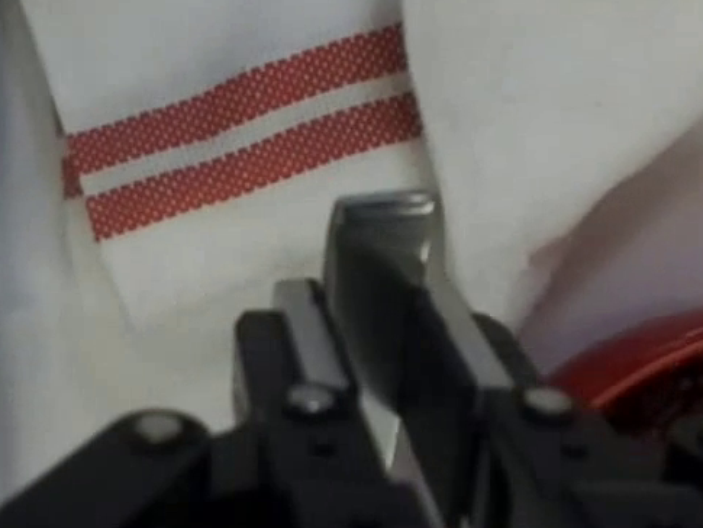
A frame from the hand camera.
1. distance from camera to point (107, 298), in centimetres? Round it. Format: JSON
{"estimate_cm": 26}
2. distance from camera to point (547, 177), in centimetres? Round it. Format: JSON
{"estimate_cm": 23}
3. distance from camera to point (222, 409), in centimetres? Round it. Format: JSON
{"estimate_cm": 28}
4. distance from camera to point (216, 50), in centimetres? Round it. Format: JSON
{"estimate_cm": 22}
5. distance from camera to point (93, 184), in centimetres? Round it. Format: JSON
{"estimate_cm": 22}
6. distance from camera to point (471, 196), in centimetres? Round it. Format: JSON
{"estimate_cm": 22}
